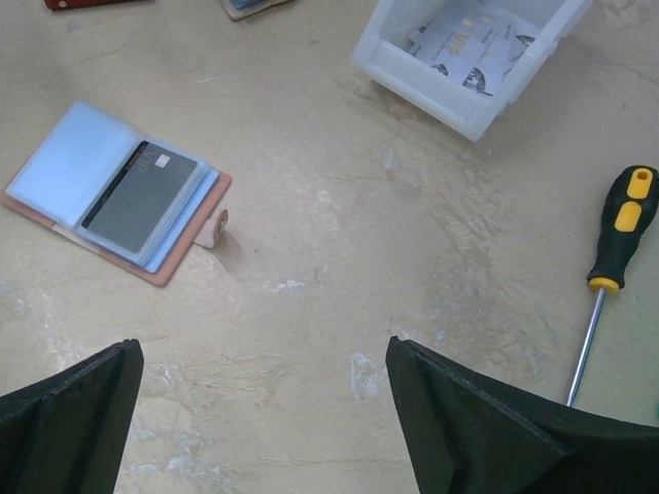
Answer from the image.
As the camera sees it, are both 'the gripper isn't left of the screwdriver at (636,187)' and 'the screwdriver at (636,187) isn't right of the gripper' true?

no

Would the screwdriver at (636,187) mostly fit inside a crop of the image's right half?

yes

